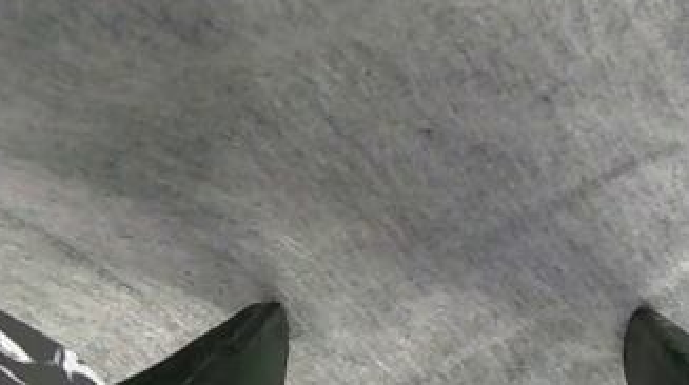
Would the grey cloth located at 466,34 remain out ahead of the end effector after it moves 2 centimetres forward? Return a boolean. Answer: False
